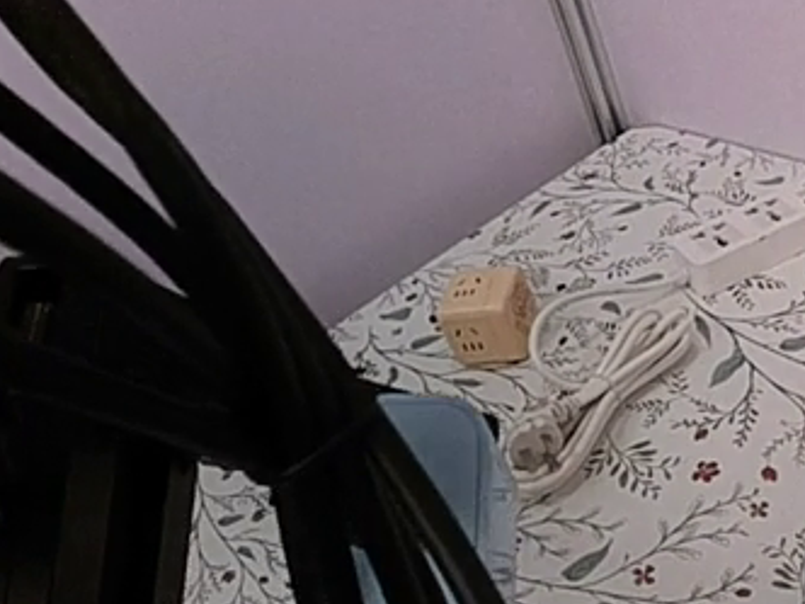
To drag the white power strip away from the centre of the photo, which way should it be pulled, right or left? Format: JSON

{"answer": "right"}

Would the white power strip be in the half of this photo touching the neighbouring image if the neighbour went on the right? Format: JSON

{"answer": "yes"}

